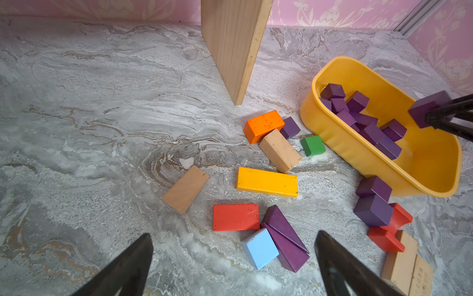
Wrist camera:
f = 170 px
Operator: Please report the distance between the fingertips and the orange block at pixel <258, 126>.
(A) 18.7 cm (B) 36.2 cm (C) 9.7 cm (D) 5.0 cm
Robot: A
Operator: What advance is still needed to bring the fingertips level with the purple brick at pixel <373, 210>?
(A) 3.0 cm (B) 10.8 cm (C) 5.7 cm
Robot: B
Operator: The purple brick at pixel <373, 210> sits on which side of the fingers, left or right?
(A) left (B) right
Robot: B
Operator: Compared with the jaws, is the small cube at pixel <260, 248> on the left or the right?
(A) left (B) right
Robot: B
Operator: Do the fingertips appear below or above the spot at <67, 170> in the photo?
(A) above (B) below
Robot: B
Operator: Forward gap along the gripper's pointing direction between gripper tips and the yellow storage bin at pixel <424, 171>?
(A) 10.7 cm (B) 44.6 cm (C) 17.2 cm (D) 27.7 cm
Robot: C
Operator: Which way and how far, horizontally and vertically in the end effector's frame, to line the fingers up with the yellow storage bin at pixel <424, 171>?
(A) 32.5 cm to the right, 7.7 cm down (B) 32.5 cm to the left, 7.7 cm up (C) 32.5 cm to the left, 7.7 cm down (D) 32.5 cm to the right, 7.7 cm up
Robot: A
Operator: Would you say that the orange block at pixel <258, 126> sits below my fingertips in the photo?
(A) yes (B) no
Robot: B
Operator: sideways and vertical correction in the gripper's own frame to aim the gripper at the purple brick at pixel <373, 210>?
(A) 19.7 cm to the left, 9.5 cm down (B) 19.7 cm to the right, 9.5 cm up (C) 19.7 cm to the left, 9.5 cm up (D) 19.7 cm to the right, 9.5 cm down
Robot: D
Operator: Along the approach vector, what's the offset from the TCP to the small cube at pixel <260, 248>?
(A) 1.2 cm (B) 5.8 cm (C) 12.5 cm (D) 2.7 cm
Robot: B
